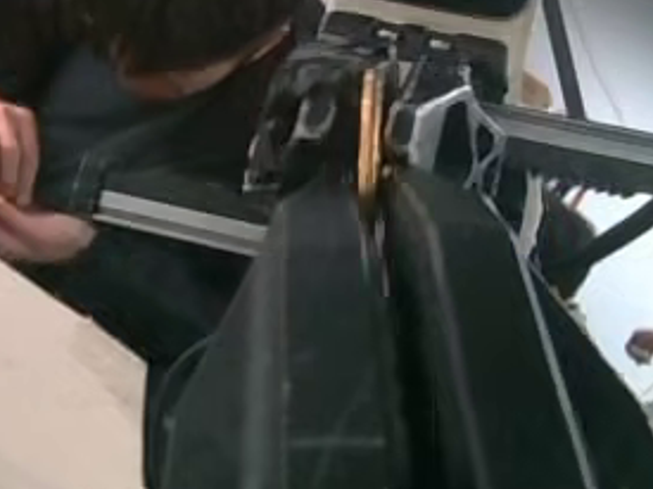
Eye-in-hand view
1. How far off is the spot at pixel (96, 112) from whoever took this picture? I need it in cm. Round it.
94 cm
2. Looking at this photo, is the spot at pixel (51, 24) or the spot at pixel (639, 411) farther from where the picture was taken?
the spot at pixel (51, 24)
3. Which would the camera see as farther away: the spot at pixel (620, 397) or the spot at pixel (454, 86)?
the spot at pixel (454, 86)
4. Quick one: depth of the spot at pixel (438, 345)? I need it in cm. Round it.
7 cm
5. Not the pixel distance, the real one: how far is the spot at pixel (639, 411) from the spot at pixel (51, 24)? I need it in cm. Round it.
97 cm
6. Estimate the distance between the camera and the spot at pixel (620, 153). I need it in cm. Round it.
21 cm
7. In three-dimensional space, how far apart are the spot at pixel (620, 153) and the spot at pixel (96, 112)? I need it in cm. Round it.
80 cm
